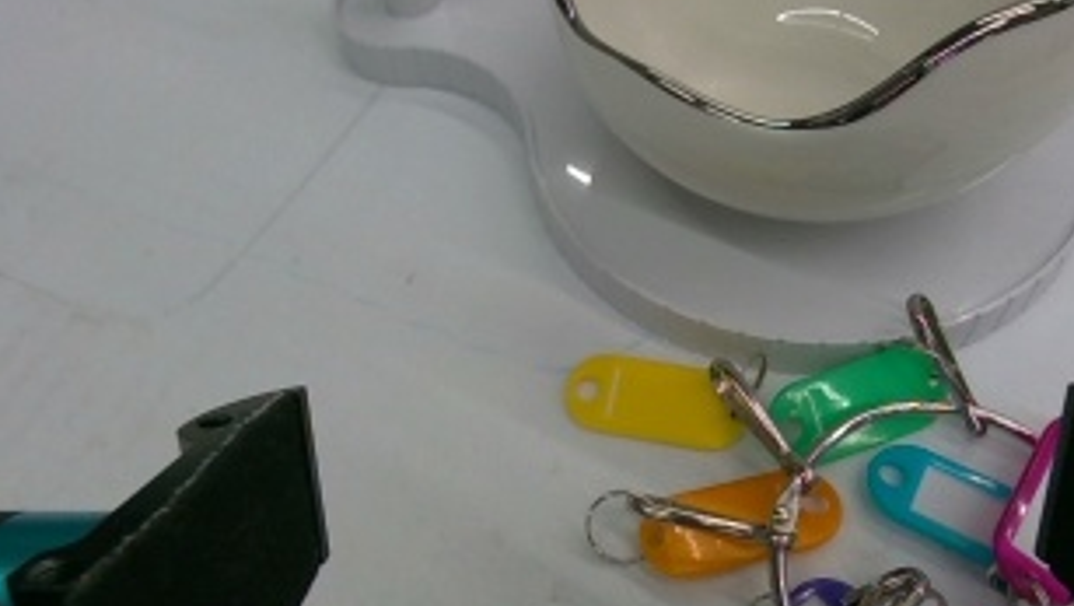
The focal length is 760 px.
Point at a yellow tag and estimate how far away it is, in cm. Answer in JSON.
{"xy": [652, 401], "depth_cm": 19.7}
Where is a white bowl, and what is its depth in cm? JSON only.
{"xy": [837, 71], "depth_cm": 21.8}
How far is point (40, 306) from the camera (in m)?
0.23
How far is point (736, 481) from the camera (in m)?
0.18
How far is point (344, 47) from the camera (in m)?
0.27
